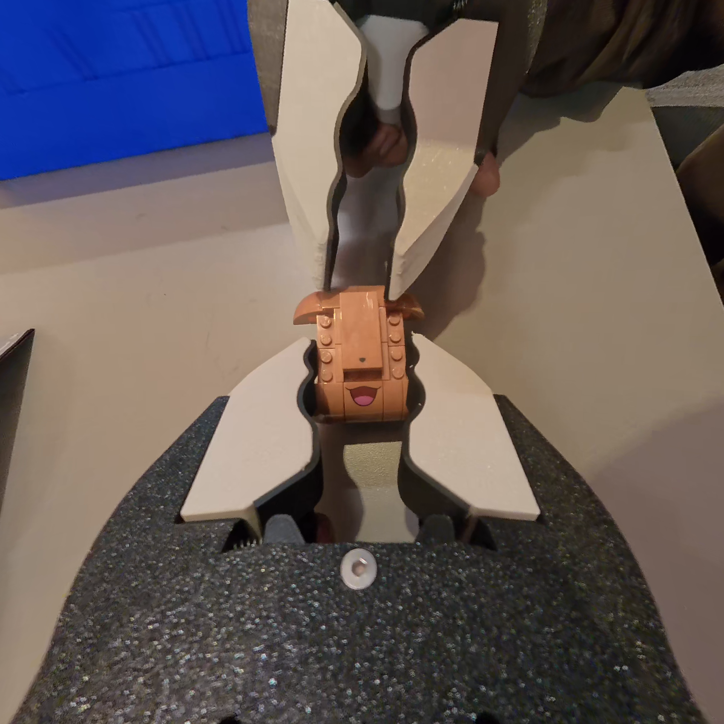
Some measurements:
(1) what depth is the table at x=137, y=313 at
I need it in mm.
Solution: 190 mm
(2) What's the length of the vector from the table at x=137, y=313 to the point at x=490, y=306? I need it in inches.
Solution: 8.5 in
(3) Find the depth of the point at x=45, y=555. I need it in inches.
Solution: 5.8 in
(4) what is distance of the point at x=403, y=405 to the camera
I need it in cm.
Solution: 12.5 cm
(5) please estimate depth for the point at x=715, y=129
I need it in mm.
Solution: 325 mm
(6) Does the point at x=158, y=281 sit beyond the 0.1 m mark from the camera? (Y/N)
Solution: Y
